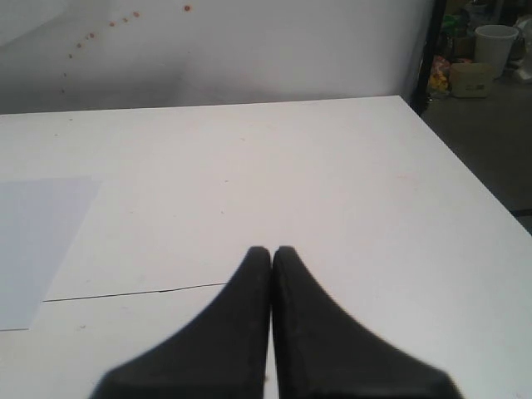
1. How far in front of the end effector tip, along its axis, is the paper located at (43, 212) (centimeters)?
Still 30.5 centimeters.
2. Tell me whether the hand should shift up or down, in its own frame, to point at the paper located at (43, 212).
Go down.
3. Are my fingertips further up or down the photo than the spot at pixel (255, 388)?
In the photo, the fingertips appear further up.
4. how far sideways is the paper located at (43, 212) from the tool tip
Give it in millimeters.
It comes to 236 millimeters to the left.
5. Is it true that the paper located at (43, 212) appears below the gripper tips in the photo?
No.
